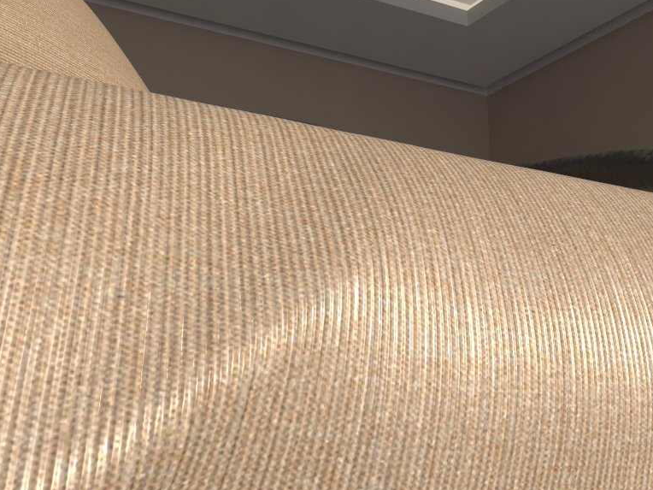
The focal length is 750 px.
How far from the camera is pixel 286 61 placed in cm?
416

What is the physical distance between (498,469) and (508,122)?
436 cm

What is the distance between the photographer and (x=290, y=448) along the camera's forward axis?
232mm

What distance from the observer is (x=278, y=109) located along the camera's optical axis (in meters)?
4.07

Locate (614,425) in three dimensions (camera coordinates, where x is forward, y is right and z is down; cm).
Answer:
(29, 11, 7)

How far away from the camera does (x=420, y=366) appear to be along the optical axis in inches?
10.1

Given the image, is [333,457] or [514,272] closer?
[333,457]

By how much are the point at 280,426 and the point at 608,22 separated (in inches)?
162

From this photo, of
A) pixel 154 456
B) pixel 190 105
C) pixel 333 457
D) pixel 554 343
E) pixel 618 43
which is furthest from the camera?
pixel 618 43

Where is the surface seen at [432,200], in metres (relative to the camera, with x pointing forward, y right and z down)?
(0.31, 0.04, -0.02)

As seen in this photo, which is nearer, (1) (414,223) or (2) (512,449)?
(2) (512,449)

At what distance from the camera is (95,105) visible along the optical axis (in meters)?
0.29

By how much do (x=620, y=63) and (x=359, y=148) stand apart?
3837mm

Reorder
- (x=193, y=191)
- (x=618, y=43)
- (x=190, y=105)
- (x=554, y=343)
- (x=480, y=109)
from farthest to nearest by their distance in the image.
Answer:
(x=480, y=109), (x=618, y=43), (x=190, y=105), (x=554, y=343), (x=193, y=191)

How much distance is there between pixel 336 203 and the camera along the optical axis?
0.28 m

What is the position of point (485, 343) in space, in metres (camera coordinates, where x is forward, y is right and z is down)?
(0.27, 0.06, 0.04)

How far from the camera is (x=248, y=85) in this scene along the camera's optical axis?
4044mm

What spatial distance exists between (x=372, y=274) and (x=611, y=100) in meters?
3.87

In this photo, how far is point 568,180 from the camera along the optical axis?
38 centimetres

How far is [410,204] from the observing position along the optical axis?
0.30 m

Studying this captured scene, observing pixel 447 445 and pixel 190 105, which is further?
pixel 190 105

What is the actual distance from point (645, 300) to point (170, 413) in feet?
0.71

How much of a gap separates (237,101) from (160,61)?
409 millimetres
